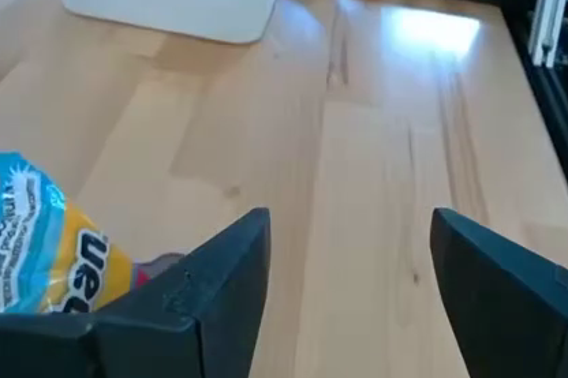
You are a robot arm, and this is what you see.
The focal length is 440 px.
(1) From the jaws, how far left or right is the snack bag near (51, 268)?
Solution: I'd say 8.0 centimeters to the left.
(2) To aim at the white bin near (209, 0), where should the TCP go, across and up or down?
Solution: Shift 9.0 centimeters to the left and 4.6 centimeters up.
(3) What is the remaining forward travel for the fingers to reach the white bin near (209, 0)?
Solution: 27.4 centimeters in the pointing direction.
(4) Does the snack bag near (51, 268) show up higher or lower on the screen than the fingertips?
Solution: In the image, the snack bag near (51, 268) appears lower than the fingertips.
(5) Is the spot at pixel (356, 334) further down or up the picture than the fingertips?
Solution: In the picture, the spot at pixel (356, 334) appears further down.
